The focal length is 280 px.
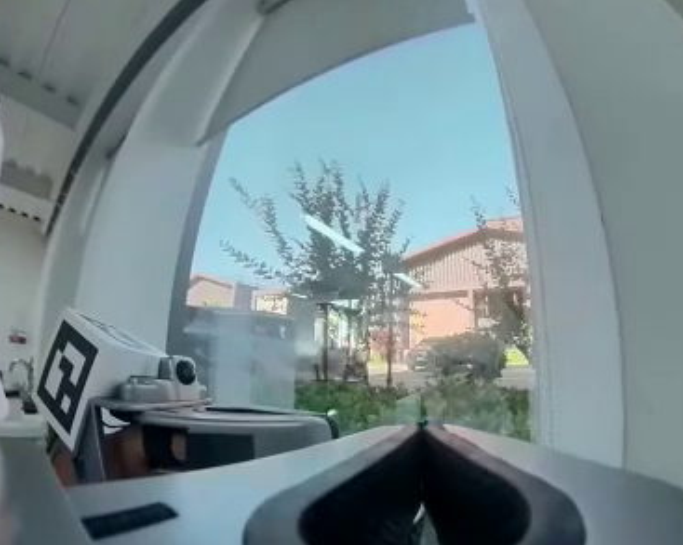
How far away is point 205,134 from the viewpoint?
0.774 metres

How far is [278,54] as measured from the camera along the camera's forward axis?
701 mm

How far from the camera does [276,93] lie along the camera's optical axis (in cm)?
61.7

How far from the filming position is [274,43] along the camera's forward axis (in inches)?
29.53

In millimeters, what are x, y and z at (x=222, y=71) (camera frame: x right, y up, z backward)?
(-424, 645, -834)

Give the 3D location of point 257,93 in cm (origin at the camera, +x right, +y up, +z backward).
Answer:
(-23.2, 44.5, -67.1)

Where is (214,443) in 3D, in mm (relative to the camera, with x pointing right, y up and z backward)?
(-65, -80, -125)

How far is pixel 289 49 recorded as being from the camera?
0.677 meters

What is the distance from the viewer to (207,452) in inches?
4.89

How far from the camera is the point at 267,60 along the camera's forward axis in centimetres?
72.5

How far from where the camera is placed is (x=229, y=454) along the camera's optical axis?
12.4 cm

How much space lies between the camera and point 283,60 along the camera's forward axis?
667mm
